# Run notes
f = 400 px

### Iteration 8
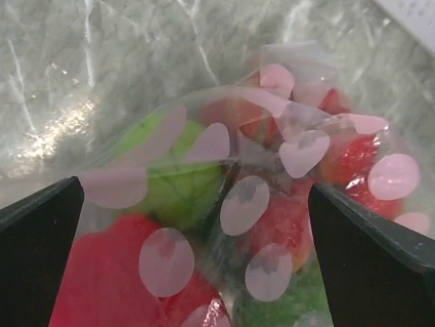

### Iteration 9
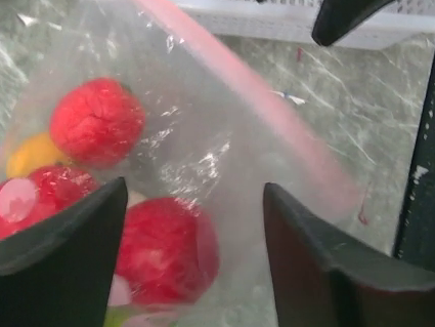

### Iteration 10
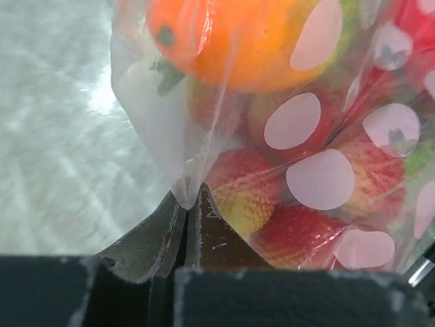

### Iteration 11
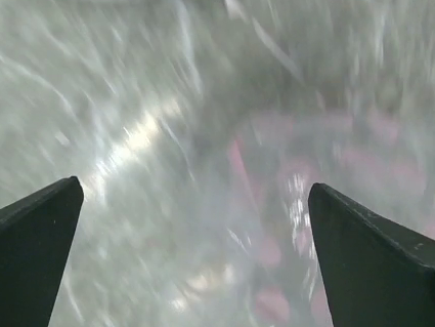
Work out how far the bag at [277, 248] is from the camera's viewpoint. The distance between the lens and the bag at [277, 248] is 34.7cm.
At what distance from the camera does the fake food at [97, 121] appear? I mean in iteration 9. From the look of it, the fake food at [97, 121] is 28.4cm from the camera.
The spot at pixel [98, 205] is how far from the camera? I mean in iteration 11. The depth of the spot at pixel [98, 205] is 33.7cm.
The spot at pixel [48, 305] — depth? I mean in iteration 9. Seen from the camera, the spot at pixel [48, 305] lies at a depth of 8.2cm.
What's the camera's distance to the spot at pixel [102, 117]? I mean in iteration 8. The distance between the lens and the spot at pixel [102, 117] is 26.3cm.
